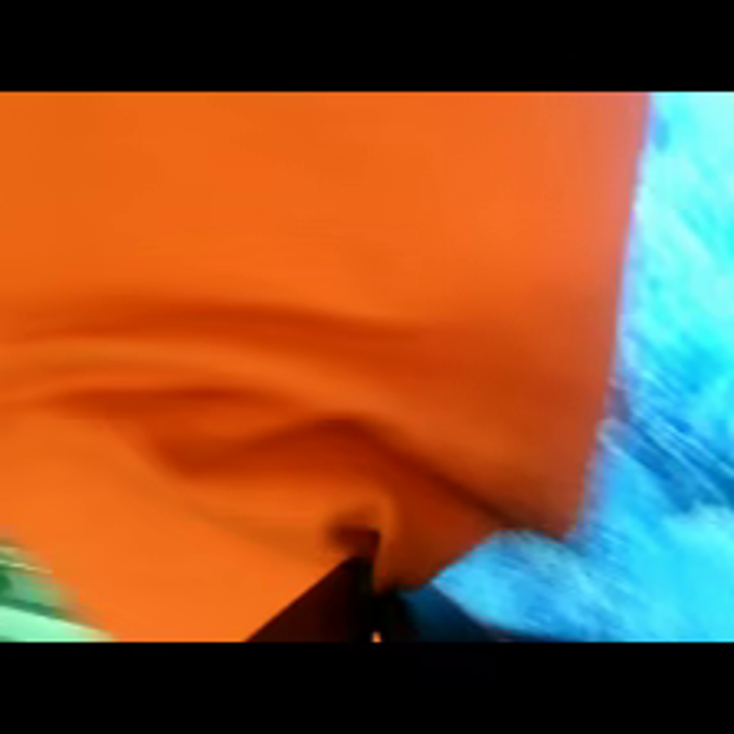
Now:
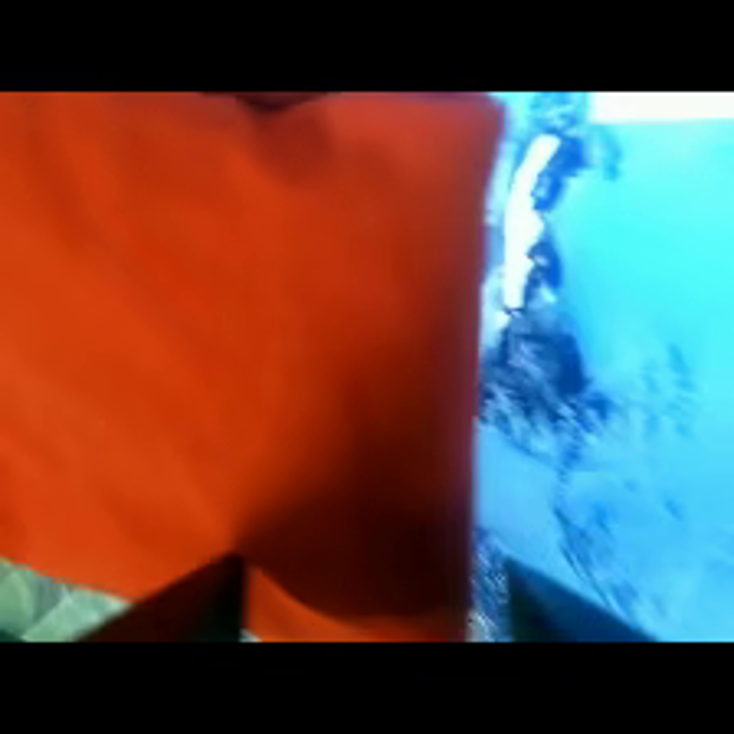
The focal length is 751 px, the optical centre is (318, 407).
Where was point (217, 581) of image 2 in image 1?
on the gripper
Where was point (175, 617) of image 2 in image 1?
on the gripper
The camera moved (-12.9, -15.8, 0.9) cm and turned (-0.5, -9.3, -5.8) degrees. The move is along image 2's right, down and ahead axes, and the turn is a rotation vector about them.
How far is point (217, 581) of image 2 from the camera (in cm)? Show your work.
Match in image 1: it moves with the camera, so can't triangulate
Depth by eye ≈ 14.0 cm
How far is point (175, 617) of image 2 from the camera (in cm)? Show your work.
Match in image 1: it moves with the camera, so can't triangulate
Depth by eye ≈ 12.1 cm
